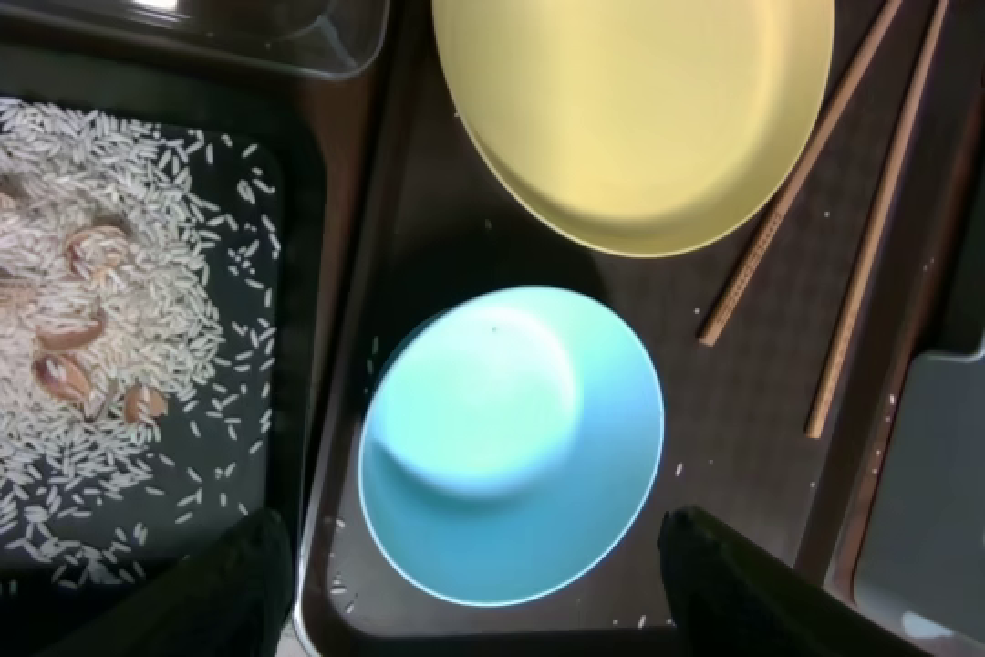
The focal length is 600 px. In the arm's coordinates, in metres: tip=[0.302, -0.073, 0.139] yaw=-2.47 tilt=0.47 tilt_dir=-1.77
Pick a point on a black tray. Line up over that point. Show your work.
Black tray: at (6, 626)
Going straight down, the gripper lands at: (331, 360)
Offset right in the image ~ -0.113 m
Offset up in the image ~ -0.085 m
Image right, in the arm's axes = (cos(yaw), sin(yaw)) = (cos(-2.47), sin(-2.47)) = (-0.783, -0.622)
Image up, in the arm's axes = (-sin(yaw), cos(yaw)) = (0.622, -0.783)
Move = offset right * image right + offset up * image up = -0.113 * (-0.783, -0.622) + (-0.085) * (0.622, -0.783) = (0.036, 0.137) m
Goal = tip + move = (0.302, -0.073) + (0.036, 0.137) = (0.338, 0.064) m
Length of the move = sqrt(0.036**2 + 0.137**2) = 0.142 m
Already lined up (within 0.02 m)? 0.142 >= 0.02, so no
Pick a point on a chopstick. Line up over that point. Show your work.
Chopstick: at (870, 46)
Going straight down, the gripper lands at: (331, 360)
Offset right in the image ~ 0.262 m
Offset up in the image ~ 0.143 m
Image right, in the arm's axes = (cos(yaw), sin(yaw)) = (cos(-2.47), sin(-2.47)) = (-0.783, -0.622)
Image up, in the arm's axes = (-sin(yaw), cos(yaw)) = (0.622, -0.783)
Move = offset right * image right + offset up * image up = 0.262 * (-0.783, -0.622) + 0.143 * (0.622, -0.783) = (-0.116, -0.275) m
Goal = tip + move = (0.302, -0.073) + (-0.116, -0.275) = (0.186, -0.348) m
Length of the move = sqrt((-0.116)**2 + (-0.275)**2) = 0.298 m
Already lined up (within 0.02 m)? 0.298 >= 0.02, so no
